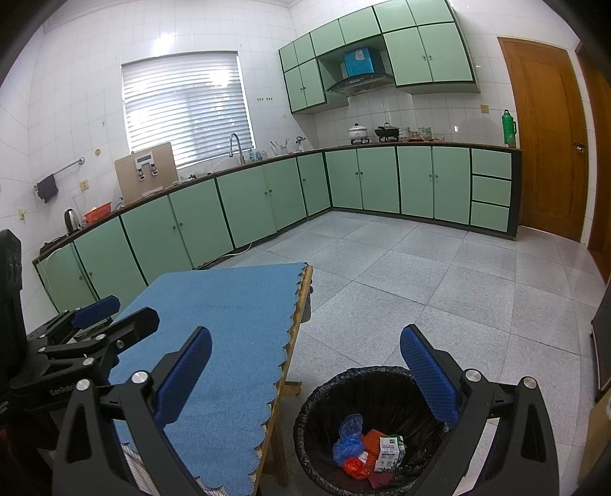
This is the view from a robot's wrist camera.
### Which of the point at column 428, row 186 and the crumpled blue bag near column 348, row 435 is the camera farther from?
the point at column 428, row 186

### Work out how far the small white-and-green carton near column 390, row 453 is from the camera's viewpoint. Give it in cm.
43.7cm

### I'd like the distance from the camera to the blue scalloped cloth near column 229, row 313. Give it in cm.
47.9cm

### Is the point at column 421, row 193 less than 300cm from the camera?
yes

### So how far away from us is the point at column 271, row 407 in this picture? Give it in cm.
27.9cm

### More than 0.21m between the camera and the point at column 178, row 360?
no

